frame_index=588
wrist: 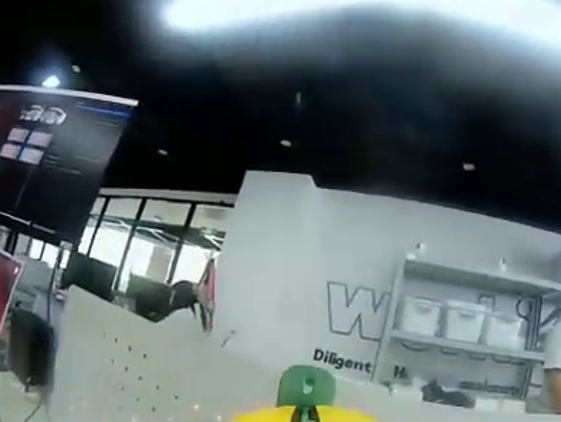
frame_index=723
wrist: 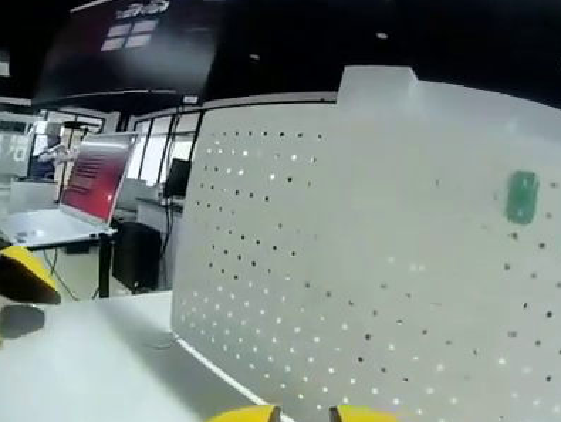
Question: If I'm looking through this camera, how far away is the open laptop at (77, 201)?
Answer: Estimated at 0.71 m.

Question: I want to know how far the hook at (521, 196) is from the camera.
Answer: The hook at (521, 196) sits about 0.19 m away.

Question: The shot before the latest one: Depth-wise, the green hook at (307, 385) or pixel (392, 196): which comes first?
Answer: The green hook at (307, 385) is the nearer one.

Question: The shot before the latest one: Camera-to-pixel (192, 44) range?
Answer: I'd say 2.04 m.

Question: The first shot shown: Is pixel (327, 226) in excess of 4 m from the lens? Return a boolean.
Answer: False

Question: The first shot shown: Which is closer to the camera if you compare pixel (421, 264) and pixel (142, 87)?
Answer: Pixel (421, 264) is closer to the camera.

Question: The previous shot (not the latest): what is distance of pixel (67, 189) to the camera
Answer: Close to 0.51 m.

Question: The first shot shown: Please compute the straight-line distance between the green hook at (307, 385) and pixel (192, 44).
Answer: 2.49 m or so.

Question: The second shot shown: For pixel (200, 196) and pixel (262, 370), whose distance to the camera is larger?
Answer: Pixel (200, 196), it's more distant.

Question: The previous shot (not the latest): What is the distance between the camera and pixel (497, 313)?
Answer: Roughly 1.62 m from the viewpoint.

